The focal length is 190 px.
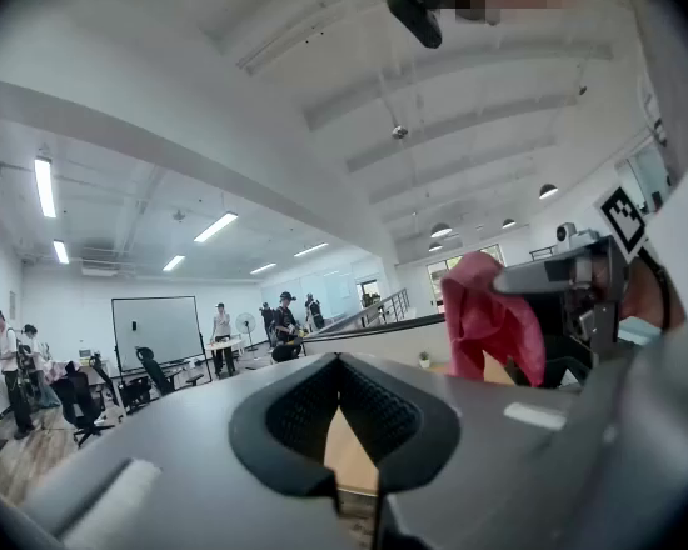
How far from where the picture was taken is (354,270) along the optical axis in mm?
6526

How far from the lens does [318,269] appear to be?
6.90 m

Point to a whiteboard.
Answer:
(159,329)

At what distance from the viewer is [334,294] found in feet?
21.59

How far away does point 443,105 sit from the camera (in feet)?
7.81

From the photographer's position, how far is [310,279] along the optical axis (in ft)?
22.73

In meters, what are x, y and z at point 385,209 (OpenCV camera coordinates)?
(1.314, -2.050, 5.615)

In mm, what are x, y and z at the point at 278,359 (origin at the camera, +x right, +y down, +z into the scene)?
(-487, 636, 1309)

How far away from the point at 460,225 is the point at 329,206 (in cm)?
573.2

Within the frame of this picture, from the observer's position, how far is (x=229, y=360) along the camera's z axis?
13.151 feet

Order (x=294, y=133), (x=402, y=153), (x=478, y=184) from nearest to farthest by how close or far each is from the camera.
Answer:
(x=294, y=133) → (x=402, y=153) → (x=478, y=184)

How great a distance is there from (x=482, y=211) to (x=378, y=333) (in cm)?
715.4

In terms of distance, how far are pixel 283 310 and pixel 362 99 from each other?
3.51 meters

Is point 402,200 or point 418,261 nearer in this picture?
point 402,200

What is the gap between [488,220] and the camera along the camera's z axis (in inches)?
221.98

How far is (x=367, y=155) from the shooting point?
3.40m

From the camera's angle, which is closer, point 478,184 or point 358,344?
point 358,344

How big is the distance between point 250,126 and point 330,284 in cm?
570.1

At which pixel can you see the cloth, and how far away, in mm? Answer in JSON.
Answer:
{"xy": [490, 321], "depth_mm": 156}
